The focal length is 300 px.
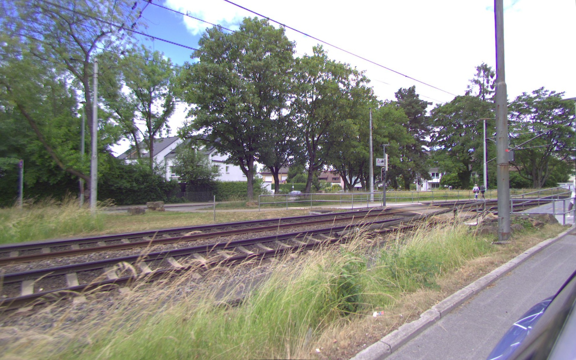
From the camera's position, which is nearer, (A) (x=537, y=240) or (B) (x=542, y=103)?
(A) (x=537, y=240)

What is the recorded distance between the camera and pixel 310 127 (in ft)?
81.8

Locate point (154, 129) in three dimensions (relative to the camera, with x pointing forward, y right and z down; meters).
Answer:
(37.51, -16.31, -5.73)

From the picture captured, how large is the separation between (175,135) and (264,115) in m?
7.08

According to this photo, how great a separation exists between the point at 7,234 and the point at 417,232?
14.4m

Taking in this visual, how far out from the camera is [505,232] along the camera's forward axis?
272 inches

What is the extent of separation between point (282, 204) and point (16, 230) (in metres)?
14.6

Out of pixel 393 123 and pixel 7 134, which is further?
pixel 393 123

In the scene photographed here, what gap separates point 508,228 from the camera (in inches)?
273

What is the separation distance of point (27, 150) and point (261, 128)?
1796 cm

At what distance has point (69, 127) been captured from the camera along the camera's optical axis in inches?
923

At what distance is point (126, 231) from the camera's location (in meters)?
11.6

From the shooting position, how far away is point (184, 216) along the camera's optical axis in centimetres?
1525

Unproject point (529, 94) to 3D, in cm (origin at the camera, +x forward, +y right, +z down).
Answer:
(4352, 3592, -1159)

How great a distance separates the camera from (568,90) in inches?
1662

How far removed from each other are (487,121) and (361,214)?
32.4m

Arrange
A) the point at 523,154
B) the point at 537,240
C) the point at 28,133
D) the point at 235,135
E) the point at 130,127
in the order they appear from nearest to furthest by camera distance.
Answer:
the point at 537,240, the point at 28,133, the point at 235,135, the point at 130,127, the point at 523,154

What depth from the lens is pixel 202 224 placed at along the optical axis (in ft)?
43.0

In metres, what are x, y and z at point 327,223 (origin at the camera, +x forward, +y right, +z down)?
(13.01, 1.89, 1.96)

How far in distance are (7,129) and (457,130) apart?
54749 millimetres

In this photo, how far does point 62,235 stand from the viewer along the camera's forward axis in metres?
10.6

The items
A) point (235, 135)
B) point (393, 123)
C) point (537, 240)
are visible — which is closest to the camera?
point (537, 240)

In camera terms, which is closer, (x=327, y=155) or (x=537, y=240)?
(x=537, y=240)
